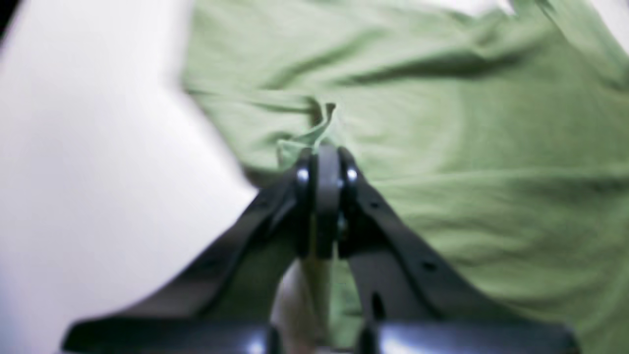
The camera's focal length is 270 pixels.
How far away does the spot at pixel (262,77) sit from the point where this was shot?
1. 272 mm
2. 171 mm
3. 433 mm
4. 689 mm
1
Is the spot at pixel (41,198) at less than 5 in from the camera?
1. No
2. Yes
1
